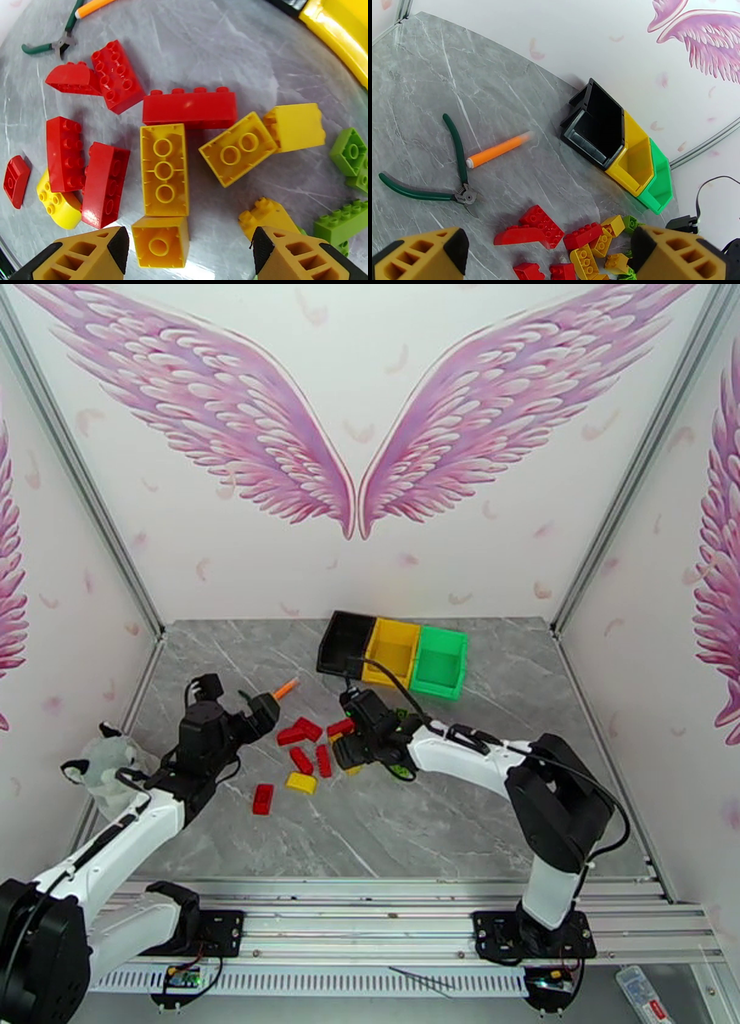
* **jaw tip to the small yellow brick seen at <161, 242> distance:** 0.03 metres
